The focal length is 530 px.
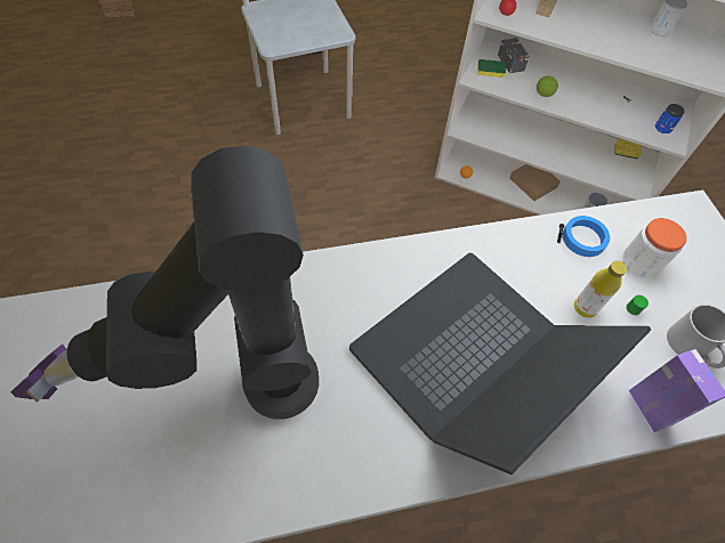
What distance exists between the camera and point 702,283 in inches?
46.39

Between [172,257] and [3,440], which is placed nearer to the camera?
[172,257]

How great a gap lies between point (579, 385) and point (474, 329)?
26.8 cm

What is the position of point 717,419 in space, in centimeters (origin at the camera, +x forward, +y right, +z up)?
(101.6, 67.8, -28.3)

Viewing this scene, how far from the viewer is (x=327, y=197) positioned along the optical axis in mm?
2481

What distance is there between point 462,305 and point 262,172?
65.9 cm

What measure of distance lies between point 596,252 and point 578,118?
102.9 cm

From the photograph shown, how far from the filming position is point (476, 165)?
8.550 feet

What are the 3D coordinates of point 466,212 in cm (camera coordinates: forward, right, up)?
(246.6, 48.2, 27.3)

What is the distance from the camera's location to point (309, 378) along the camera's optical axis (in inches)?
39.07

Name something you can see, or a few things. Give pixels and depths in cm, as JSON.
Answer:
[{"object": "cylinder", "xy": [637, 305], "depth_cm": 110.2}, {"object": "box", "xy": [677, 390], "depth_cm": 91.0}, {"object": "laptop", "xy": [488, 364], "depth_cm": 104.4}]

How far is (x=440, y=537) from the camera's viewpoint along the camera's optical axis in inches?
68.67

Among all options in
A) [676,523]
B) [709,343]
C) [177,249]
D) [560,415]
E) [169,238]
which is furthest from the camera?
[169,238]

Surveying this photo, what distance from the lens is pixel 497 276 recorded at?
115.3cm

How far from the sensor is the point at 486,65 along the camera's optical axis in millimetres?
2121

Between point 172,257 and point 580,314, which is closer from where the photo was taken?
point 172,257

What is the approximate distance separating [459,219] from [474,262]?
130.8 centimetres

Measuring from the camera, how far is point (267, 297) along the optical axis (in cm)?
65.7
